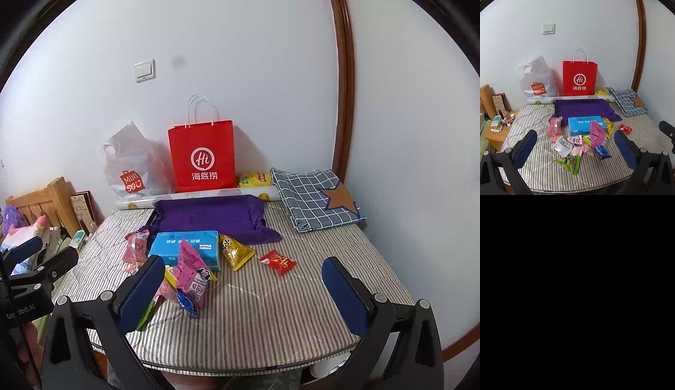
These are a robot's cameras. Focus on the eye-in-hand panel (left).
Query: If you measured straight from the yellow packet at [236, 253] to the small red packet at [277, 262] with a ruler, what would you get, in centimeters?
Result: 9.2cm
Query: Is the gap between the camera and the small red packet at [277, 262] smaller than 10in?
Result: no
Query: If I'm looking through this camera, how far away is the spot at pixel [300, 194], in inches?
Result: 24.5in
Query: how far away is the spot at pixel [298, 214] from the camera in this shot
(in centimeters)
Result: 51.7cm
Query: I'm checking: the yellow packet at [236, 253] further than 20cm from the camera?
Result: yes
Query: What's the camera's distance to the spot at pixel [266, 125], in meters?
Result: 0.673m
